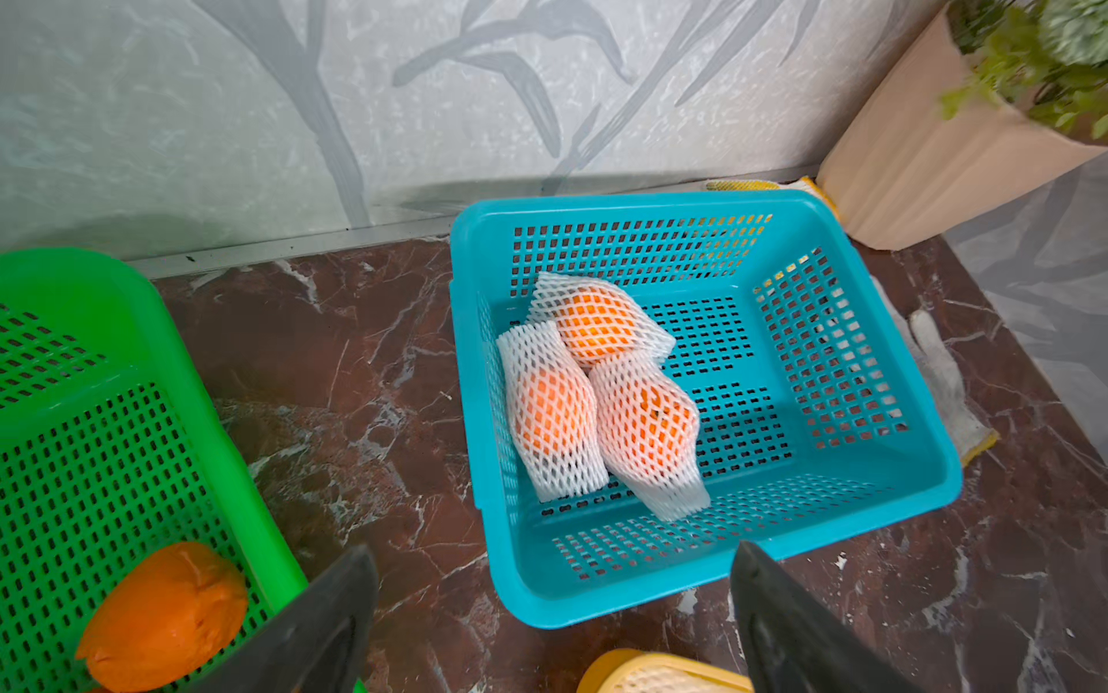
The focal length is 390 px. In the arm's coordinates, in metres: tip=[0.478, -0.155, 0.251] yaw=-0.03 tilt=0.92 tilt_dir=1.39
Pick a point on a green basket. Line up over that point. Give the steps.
Green basket: pixel (124, 477)
Where the gripper would land: (506, 551)
Gap right in the picture ≈ -0.261 m
Gap up in the picture ≈ 0.043 m
Picture right, in the arm's axes = (cos(yaw), sin(yaw)) = (cos(-0.03), sin(-0.03)) = (1.000, -0.030)
Picture up, in the arm's axes = (-sin(yaw), cos(yaw)) = (0.030, 1.000)
Move = gap right · picture right + gap up · picture up = -0.261 · (1.000, -0.030) + 0.043 · (0.030, 1.000) = (-0.260, 0.051) m
New position = tip + move = (0.478, -0.155) + (-0.260, 0.051) = (0.218, -0.104) m
Distance to move = √((-0.260)² + 0.051²) = 0.265 m
Already lined up (within 0.02 m)? 0.265 ≥ 0.02, so no
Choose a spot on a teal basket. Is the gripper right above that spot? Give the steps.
Teal basket: pixel (825, 451)
Where the gripper would land: (506, 551)
Gap right in the picture ≈ 0.300 m
Gap up in the picture ≈ 0.073 m
Picture right, in the arm's axes = (cos(yaw), sin(yaw)) = (cos(-0.03), sin(-0.03)) = (1.000, -0.030)
Picture up, in the arm's axes = (-sin(yaw), cos(yaw)) = (0.030, 1.000)
Move = gap right · picture right + gap up · picture up = 0.300 · (1.000, -0.030) + 0.073 · (0.030, 1.000) = (0.302, 0.064) m
New position = tip + move = (0.478, -0.155) + (0.302, 0.064) = (0.780, -0.091) m
Distance to move = √(0.302² + 0.064²) = 0.309 m
Lined up (within 0.02 m)? 0.309 ≥ 0.02, so no
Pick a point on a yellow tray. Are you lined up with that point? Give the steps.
Yellow tray: pixel (625, 670)
Where the gripper would land: (506, 551)
Gap right in the picture ≈ 0.078 m
Gap up in the picture ≈ -0.063 m
Picture right, in the arm's axes = (cos(yaw), sin(yaw)) = (cos(-0.03), sin(-0.03)) = (1.000, -0.030)
Picture up, in the arm's axes = (-sin(yaw), cos(yaw)) = (0.030, 1.000)
Move = gap right · picture right + gap up · picture up = 0.078 · (1.000, -0.030) + (-0.063) · (0.030, 1.000) = (0.076, -0.065) m
New position = tip + move = (0.478, -0.155) + (0.076, -0.065) = (0.554, -0.220) m
Distance to move = √(0.076² + (-0.065)²) = 0.100 m
Lined up (within 0.02 m)? 0.100 ≥ 0.02, so no
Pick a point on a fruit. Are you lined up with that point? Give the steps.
Fruit: pixel (171, 614)
Where the gripper would land: (506, 551)
Gap right in the picture ≈ -0.175 m
Gap up in the picture ≈ -0.028 m
Picture right, in the arm's axes = (cos(yaw), sin(yaw)) = (cos(-0.03), sin(-0.03)) = (1.000, -0.030)
Picture up, in the arm's axes = (-sin(yaw), cos(yaw)) = (0.030, 1.000)
Move = gap right · picture right + gap up · picture up = -0.175 · (1.000, -0.030) + (-0.028) · (0.030, 1.000) = (-0.176, -0.023) m
New position = tip + move = (0.478, -0.155) + (-0.176, -0.023) = (0.302, -0.178) m
Distance to move = √((-0.176)² + (-0.023)²) = 0.177 m
Lined up (within 0.02 m)? 0.177 ≥ 0.02, so no
